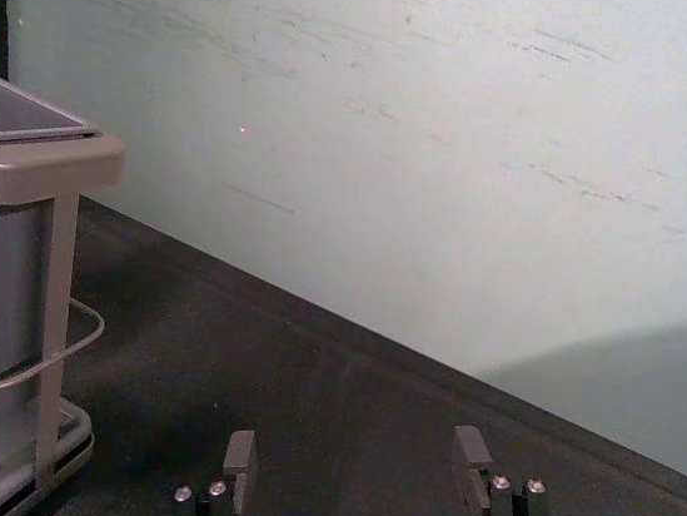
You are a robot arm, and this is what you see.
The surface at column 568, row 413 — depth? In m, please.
Somewhere near 0.739 m.

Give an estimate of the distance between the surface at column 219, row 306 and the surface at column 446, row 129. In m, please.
Somewhere around 0.405 m.

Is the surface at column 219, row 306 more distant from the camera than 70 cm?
no

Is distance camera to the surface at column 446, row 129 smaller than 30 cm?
no

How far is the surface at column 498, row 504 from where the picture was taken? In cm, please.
Its depth is about 12.9 cm.

